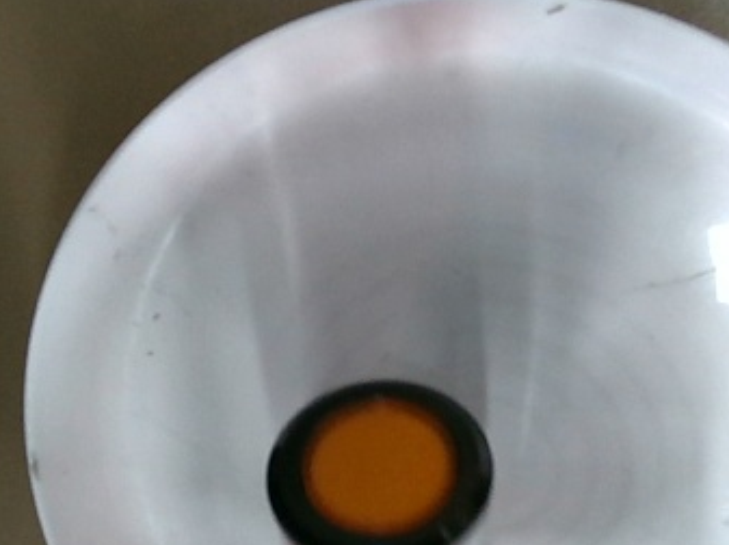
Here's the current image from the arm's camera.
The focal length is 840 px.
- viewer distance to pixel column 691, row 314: 15.4 centimetres
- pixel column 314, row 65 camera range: 15.0 centimetres
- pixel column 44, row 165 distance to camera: 18.3 centimetres
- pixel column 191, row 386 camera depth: 18.2 centimetres
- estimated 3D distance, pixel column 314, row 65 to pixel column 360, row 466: 7.0 centimetres
